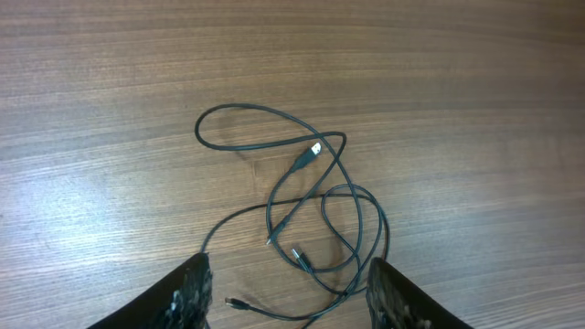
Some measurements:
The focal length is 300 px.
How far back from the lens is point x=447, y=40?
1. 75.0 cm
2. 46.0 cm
2. 46.0 cm
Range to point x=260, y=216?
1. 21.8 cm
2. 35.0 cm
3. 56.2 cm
2. 35.0 cm
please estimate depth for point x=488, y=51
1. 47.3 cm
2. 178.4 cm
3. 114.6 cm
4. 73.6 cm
1. 47.3 cm
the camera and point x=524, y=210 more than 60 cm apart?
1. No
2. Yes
1. No
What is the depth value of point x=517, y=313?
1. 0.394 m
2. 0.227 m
1. 0.394 m
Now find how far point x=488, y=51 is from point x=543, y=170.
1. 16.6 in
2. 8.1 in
2. 8.1 in
